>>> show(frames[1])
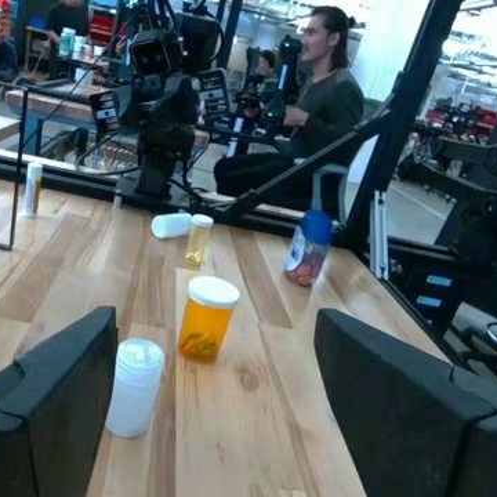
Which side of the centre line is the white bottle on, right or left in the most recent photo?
Left
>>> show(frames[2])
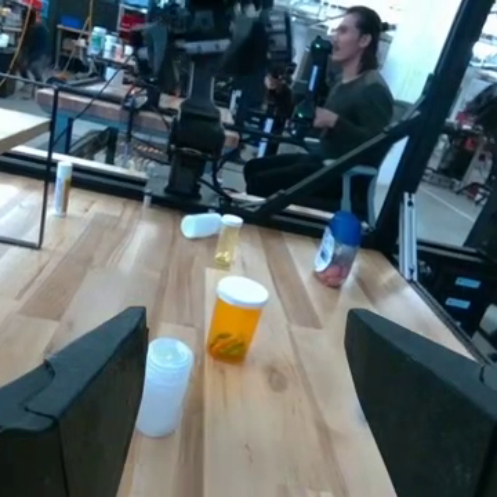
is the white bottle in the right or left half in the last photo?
Left
